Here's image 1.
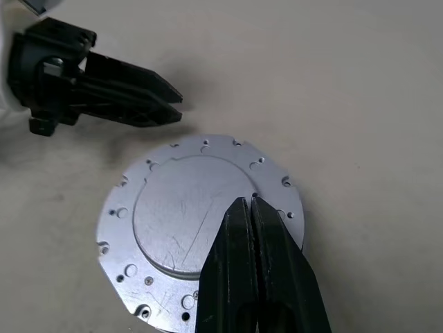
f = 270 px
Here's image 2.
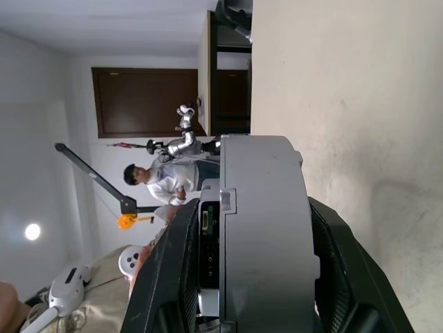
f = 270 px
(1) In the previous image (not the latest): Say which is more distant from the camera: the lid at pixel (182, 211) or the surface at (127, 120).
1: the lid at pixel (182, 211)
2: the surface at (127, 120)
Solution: 2
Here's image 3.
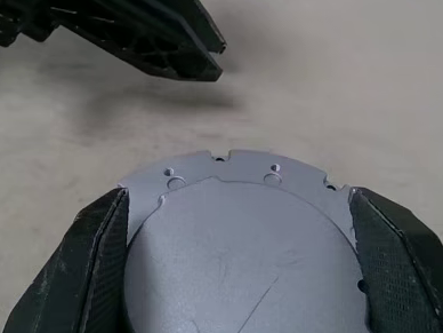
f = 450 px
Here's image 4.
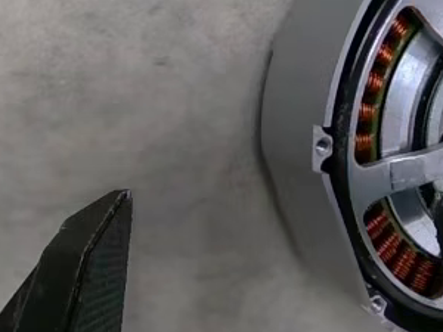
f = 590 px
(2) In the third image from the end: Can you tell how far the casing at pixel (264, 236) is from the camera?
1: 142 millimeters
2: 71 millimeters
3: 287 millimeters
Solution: 2
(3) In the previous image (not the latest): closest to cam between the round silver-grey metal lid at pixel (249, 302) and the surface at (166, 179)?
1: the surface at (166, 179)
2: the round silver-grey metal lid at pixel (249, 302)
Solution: 2
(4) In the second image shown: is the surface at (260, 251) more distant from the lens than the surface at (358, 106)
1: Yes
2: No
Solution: 2
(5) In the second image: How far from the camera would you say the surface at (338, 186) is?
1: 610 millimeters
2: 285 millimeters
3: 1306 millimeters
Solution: 2
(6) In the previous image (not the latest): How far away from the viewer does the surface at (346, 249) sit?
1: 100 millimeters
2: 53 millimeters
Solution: 1
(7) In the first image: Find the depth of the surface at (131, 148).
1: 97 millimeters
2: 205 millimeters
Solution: 2
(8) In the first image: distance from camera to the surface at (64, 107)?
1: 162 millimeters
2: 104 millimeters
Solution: 1
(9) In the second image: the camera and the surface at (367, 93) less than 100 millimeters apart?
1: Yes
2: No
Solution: 2
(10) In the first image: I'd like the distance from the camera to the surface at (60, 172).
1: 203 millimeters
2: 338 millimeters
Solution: 1
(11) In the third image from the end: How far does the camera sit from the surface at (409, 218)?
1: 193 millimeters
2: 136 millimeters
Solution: 1
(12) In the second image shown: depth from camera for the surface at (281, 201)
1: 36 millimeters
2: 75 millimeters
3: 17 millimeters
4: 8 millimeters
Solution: 2
